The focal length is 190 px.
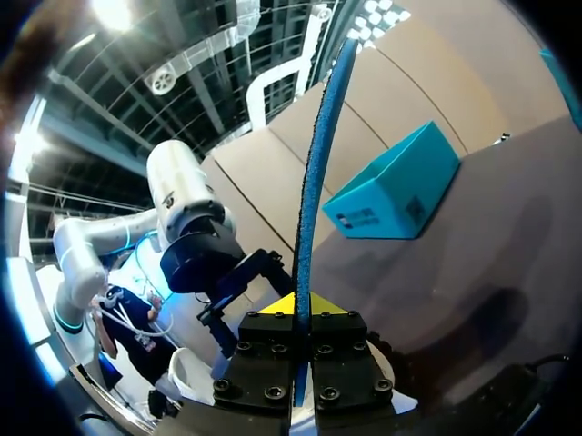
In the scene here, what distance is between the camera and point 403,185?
32.3cm

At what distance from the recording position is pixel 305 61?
3815 mm

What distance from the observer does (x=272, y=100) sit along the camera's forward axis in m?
5.314

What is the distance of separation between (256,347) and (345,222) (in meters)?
0.527

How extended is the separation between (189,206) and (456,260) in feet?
1.161

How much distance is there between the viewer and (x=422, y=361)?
0.124m

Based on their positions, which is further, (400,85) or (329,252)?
(400,85)

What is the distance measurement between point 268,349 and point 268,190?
1671 mm

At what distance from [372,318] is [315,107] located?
2.033 metres

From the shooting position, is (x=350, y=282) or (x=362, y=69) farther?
(x=362, y=69)

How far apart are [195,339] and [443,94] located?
3843 mm

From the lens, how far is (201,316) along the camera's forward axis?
19.5 cm

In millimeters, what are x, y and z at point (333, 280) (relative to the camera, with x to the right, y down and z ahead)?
(74, 142, 462)

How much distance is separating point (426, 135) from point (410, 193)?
17.2 cm

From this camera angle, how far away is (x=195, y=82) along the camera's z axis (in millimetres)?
2906

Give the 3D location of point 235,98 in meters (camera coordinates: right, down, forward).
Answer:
(-1.982, -3.608, 4.410)

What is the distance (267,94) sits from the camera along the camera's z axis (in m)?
4.984

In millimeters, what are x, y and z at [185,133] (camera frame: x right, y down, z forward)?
(-3469, -2666, 4400)

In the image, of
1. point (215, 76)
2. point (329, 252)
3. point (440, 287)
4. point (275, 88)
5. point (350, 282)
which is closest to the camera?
point (440, 287)

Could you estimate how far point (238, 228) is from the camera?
5.237 ft

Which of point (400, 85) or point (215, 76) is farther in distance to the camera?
point (215, 76)

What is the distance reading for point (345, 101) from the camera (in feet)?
5.516

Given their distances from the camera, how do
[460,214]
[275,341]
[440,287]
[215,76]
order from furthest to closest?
[215,76] → [460,214] → [440,287] → [275,341]
